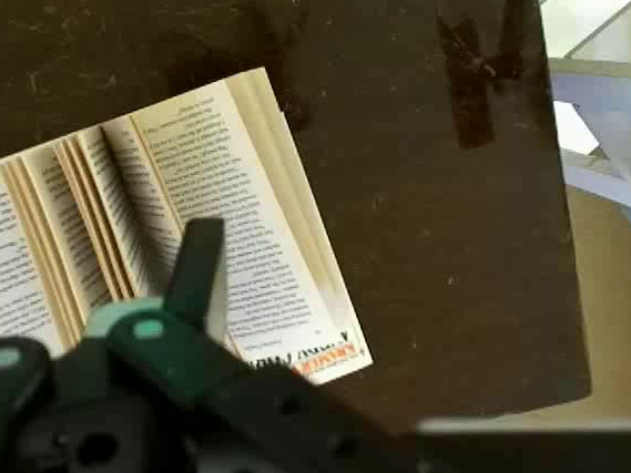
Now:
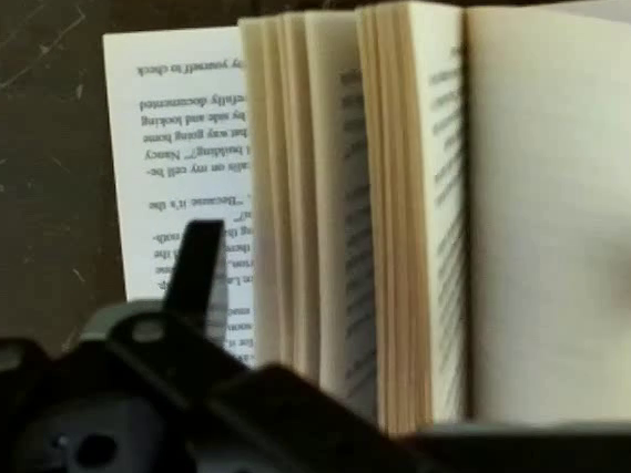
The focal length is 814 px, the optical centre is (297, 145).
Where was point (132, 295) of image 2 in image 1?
out of view
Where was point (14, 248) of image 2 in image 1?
out of view
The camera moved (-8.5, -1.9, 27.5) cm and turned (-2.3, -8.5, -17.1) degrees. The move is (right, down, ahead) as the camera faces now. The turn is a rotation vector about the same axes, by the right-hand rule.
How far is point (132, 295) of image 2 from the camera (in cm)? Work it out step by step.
Match in image 1: out of view, so can't triangulate
Depth ~ 22.7 cm
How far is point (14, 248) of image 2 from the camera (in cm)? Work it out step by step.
Match in image 1: out of view, so can't triangulate
Depth ~ 28.0 cm
